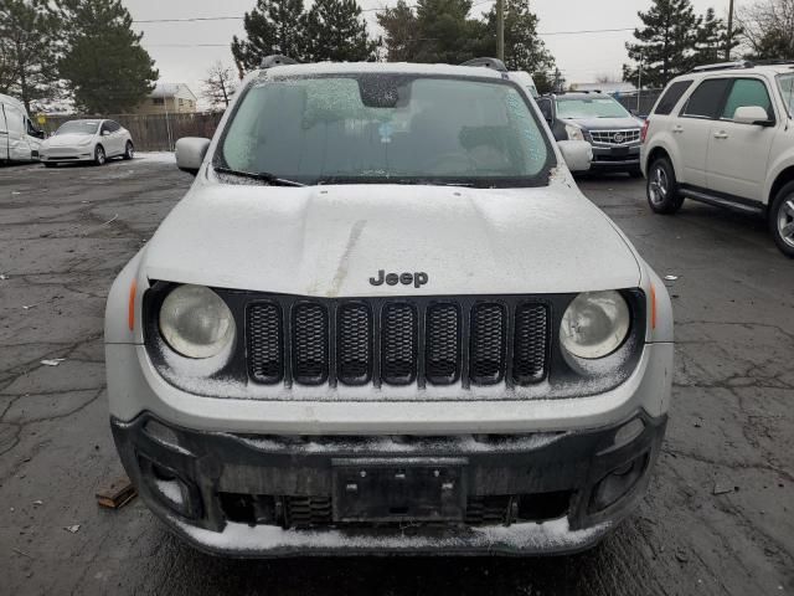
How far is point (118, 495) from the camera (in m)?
2.97
